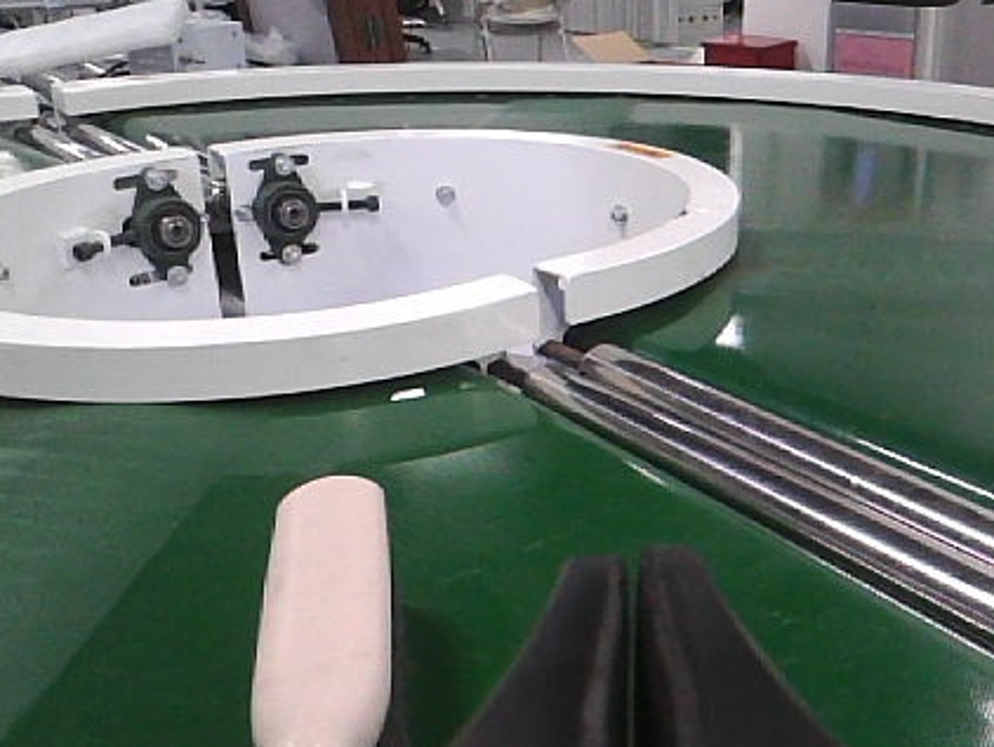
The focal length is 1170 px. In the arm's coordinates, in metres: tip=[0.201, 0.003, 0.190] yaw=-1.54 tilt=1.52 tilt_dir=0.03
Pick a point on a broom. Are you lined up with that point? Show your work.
Broom: at (330, 646)
Where the gripper would land if lowered vertically: below the picture
Offset right in the picture ≈ -0.075 m
Offset up in the picture ≈ 0.163 m
Picture right, in the arm's axes = (cos(yaw), sin(yaw)) = (cos(-1.54), sin(-1.54)) = (0.031, -1.000)
Picture up, in the arm's axes = (-sin(yaw), cos(yaw)) = (1.000, 0.031)
Move = offset right * picture right + offset up * picture up = -0.075 * (0.031, -1.000) + 0.163 * (1.000, 0.031) = (0.161, 0.080) m
New position = tip + move = (0.201, 0.003) + (0.161, 0.080) = (0.362, 0.083) m
Length of the move = sqrt(0.161^2 + 0.080^2) = 0.180 m
Lined up (within 0.02 m)? 0.180 >= 0.02, so no
